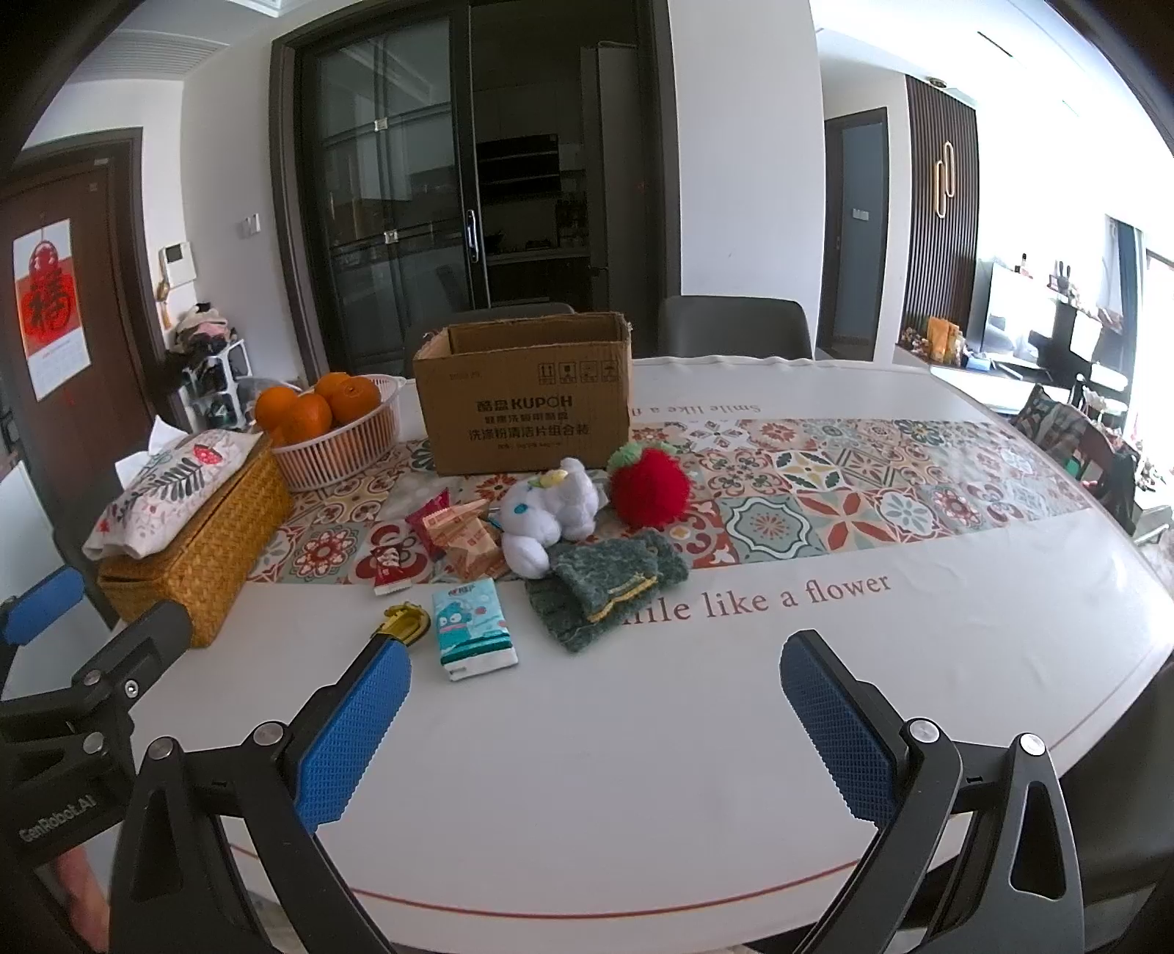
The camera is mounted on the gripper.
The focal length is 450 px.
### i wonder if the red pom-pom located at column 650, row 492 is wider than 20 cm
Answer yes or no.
No

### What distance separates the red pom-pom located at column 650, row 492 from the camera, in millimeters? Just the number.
407

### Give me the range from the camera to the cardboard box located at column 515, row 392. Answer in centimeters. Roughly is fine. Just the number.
46

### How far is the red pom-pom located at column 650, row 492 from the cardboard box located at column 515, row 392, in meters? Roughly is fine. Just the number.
0.18

